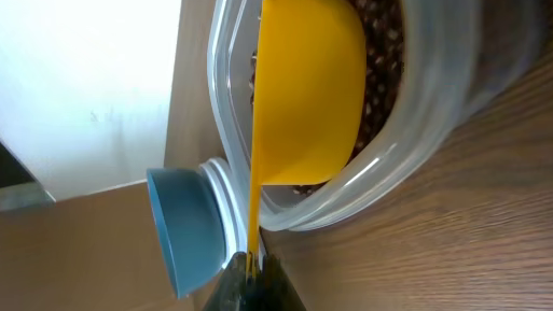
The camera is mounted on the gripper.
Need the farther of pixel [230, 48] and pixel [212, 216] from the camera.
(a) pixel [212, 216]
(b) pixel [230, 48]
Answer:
(a) pixel [212, 216]
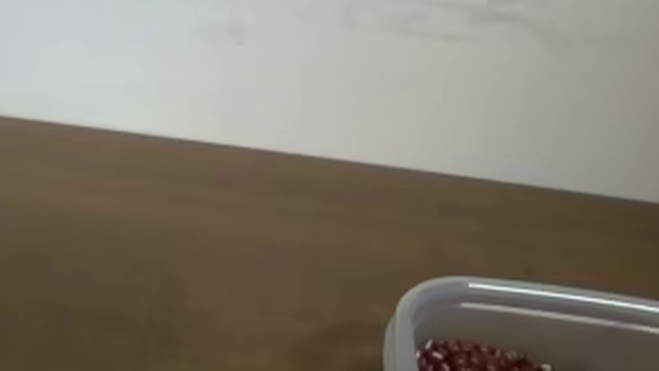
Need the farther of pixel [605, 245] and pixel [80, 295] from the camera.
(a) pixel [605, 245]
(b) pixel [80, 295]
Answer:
(a) pixel [605, 245]
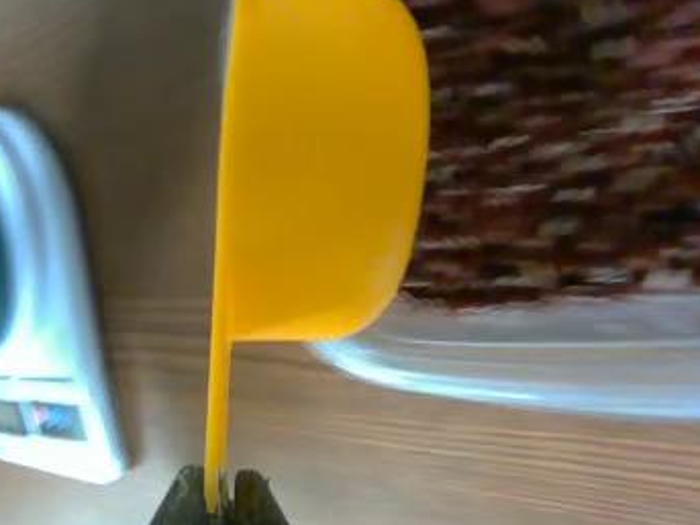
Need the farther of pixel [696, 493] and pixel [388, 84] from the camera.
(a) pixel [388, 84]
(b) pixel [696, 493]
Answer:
(b) pixel [696, 493]
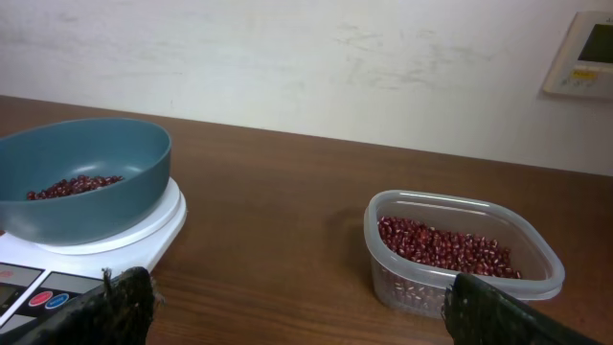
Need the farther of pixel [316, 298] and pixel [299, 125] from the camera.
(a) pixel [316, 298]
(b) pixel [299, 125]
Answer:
(b) pixel [299, 125]
